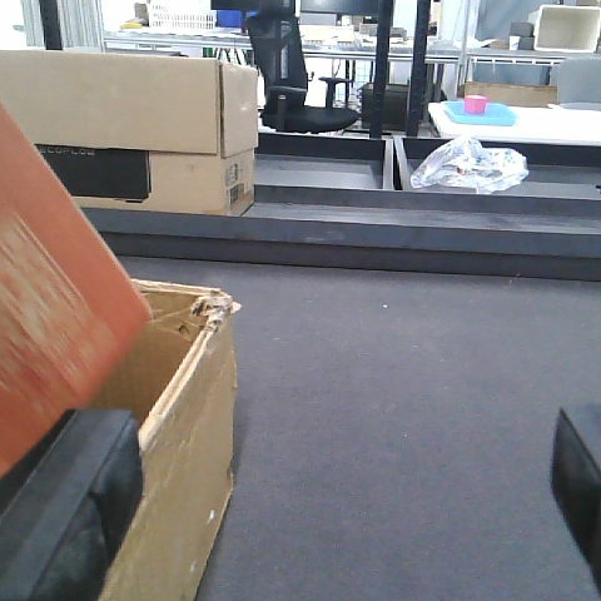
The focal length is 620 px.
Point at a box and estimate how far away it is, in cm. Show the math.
Pixel: (137, 132)
Opposite edges: (108, 206), (115, 54)
Size in pixels = √((115 - 108)² + (206 - 54)²) = 152 px
Real size ≈ 21.9 cm
Distance from the camera = focal length × real size / size in pixels = 620 × 21.9 / 152 = 89.3 cm
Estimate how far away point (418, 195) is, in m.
1.196
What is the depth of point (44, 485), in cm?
8.5
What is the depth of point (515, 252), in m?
0.920
